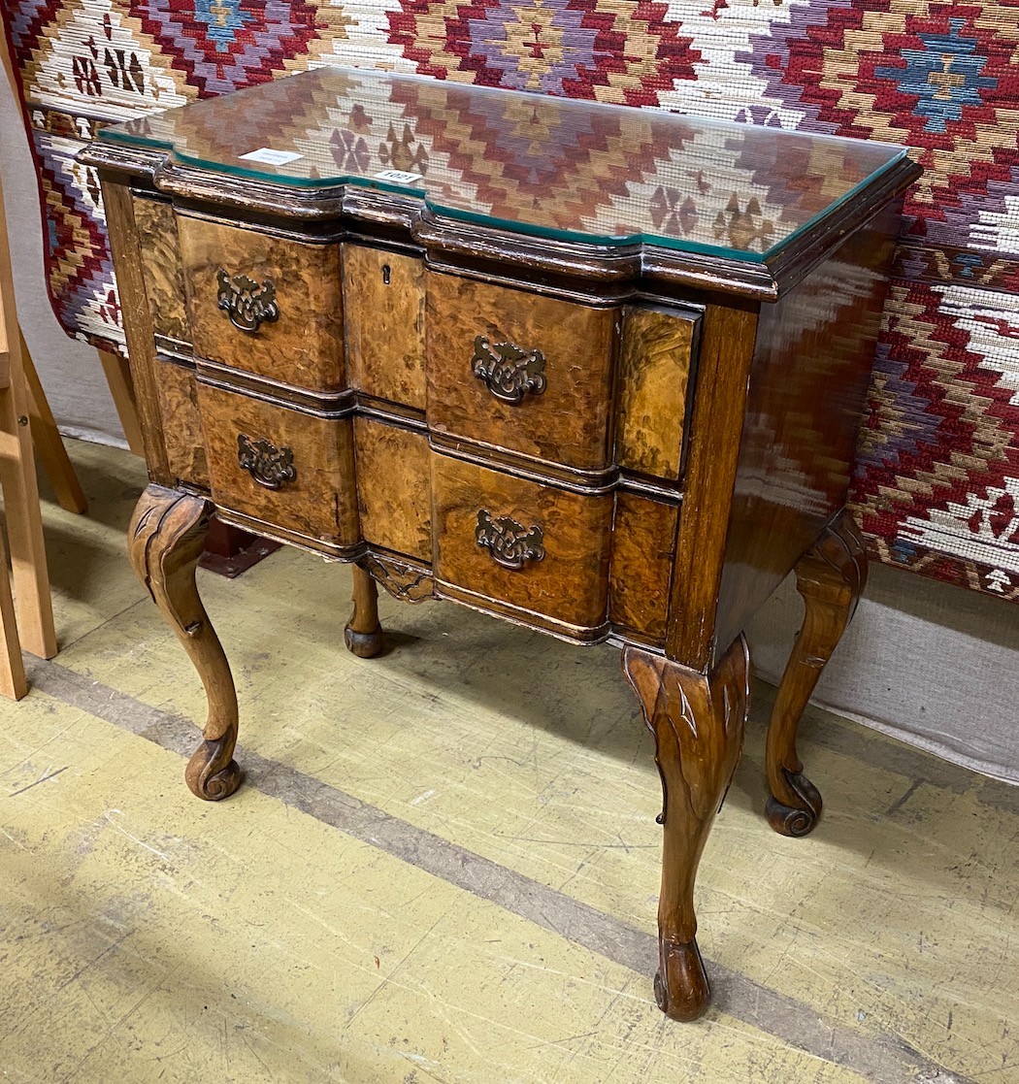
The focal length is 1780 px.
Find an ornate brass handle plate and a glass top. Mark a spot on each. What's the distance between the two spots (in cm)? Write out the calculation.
Ornate brass handle plate: at (509, 370), depth ~ 149.2 cm
Glass top: at (522, 159), depth ~ 161.1 cm
Gap in the image plane ~ 20.2 cm
Depth gap = 161.1 - 149.2 = 11.9 cm
Straight-line distance = sqrt(gap in the image plane**2 + depth gap**2) = sqrt(20.2**2 + 11.9**2) = 23.4 cm
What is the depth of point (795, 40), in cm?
170.3
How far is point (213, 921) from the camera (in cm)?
183.6
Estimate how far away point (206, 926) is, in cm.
183.0
